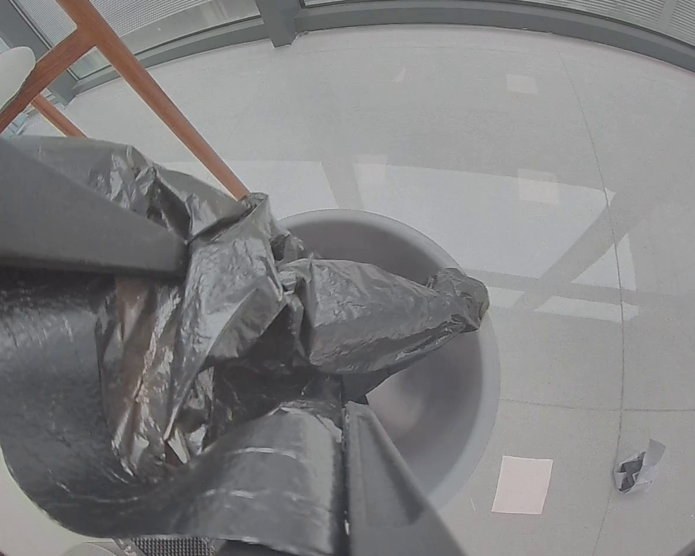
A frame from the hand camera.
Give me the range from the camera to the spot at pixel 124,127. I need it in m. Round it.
I'd estimate 0.74 m.
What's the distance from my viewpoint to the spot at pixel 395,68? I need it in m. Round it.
0.57 m from the camera.
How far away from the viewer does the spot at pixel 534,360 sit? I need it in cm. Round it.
Looks like 34 cm.
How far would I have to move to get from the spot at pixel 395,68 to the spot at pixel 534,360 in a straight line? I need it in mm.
They're about 626 mm apart.
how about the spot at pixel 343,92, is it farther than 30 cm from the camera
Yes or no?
yes
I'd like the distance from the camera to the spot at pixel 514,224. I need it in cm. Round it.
It's about 40 cm away.
